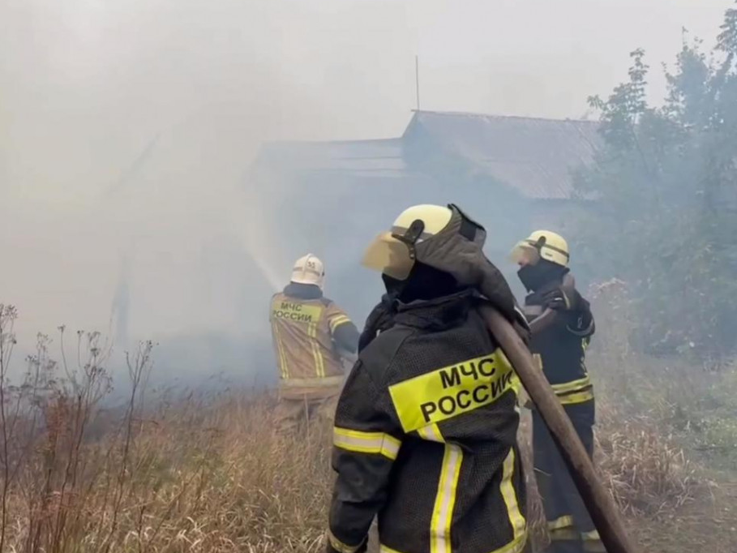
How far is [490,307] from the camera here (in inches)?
83.7

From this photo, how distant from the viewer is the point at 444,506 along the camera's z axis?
2024mm

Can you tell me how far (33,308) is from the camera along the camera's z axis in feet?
36.4

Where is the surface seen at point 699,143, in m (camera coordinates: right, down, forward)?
(4.23, -1.69, 10.03)

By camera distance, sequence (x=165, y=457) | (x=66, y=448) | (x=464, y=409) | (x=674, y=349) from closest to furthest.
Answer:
1. (x=464, y=409)
2. (x=66, y=448)
3. (x=165, y=457)
4. (x=674, y=349)

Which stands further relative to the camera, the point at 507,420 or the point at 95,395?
the point at 95,395

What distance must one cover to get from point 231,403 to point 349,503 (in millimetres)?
4486

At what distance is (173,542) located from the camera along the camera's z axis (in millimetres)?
3201

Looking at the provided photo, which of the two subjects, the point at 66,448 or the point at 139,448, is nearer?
the point at 66,448

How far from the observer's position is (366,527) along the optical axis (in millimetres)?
2054

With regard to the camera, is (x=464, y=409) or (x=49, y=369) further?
(x=49, y=369)

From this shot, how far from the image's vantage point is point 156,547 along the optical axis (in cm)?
314

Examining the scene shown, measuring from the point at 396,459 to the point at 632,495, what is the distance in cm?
346

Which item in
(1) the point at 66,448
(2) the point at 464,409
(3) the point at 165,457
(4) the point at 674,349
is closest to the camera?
(2) the point at 464,409

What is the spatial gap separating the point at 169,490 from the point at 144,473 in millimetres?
265

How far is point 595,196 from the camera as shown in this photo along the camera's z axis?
13.1 metres

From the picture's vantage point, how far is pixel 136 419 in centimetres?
408

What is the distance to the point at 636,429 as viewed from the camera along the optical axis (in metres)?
5.84

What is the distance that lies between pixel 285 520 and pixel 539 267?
196 cm

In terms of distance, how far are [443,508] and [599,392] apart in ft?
18.0

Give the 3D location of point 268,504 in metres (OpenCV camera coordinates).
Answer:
(-0.50, 1.15, 3.87)

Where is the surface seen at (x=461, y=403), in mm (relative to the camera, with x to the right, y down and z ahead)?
(247, 338, 2055)

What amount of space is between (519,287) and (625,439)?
7321 millimetres
